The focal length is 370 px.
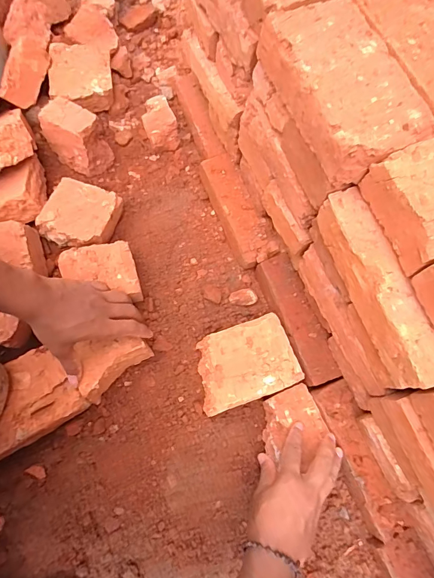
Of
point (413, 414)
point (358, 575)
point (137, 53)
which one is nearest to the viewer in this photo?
point (413, 414)

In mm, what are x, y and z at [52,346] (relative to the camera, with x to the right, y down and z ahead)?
(-198, 70, 443)

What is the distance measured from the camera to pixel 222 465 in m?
0.52

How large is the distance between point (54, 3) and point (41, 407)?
0.79m

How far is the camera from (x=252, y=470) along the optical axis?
0.52 m

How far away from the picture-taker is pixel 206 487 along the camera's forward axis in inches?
20.02

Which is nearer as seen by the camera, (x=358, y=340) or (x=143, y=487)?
(x=358, y=340)

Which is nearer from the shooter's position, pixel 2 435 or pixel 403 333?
pixel 403 333

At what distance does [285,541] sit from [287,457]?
3.38 inches

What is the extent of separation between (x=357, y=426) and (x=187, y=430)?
0.766ft

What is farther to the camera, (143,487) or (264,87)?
(143,487)

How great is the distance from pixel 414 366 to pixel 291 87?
291mm

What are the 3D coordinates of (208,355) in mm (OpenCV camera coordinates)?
(-12, 93, 517)

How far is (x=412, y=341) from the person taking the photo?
0.33 m

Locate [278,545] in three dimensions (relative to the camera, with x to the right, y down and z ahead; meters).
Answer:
(0.064, 0.269, 0.390)

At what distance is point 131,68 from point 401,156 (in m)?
0.60

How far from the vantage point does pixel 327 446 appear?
1.539 feet

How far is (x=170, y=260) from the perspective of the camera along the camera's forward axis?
61.6 cm

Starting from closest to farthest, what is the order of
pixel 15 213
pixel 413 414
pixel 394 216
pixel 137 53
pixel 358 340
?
pixel 394 216, pixel 413 414, pixel 358 340, pixel 15 213, pixel 137 53

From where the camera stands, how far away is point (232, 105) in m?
0.54

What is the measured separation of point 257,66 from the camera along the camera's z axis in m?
0.44

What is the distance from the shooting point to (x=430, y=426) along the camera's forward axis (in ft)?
1.15

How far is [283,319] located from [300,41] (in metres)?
0.34
